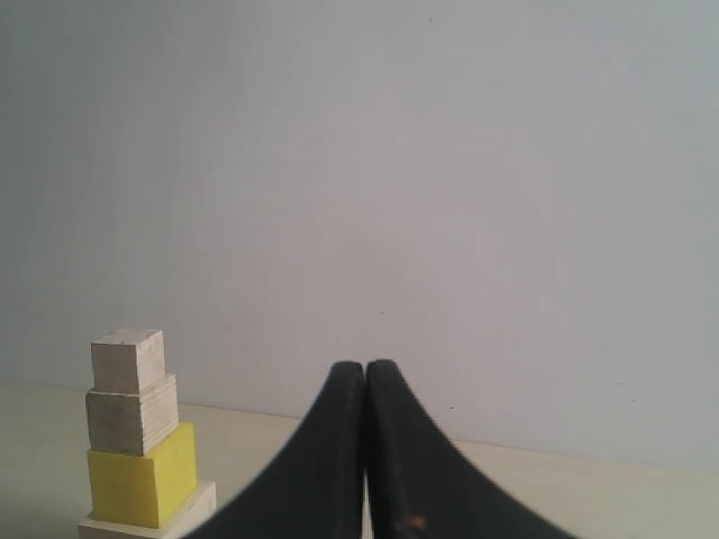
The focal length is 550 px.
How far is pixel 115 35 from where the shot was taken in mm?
787

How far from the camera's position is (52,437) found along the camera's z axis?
0.734 meters

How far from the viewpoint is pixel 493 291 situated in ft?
2.253

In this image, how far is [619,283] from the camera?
64.2cm

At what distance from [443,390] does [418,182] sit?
27.5 cm

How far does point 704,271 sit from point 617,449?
237mm

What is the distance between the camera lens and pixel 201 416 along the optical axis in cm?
79.2

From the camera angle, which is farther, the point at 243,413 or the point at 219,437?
the point at 243,413

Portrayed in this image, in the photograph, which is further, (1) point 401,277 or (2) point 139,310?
(2) point 139,310

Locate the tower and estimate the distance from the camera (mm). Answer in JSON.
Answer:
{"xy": [136, 444], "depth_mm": 431}

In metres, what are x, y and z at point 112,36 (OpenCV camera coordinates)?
(-0.345, -0.297, 0.788)

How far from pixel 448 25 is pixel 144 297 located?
1.923ft

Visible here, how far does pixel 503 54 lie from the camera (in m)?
0.636

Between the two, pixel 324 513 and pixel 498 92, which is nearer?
pixel 324 513

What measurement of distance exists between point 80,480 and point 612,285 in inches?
25.52

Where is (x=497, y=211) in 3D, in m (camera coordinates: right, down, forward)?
(0.168, -0.043, 0.669)

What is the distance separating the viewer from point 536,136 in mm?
642

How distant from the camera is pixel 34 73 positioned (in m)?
0.841
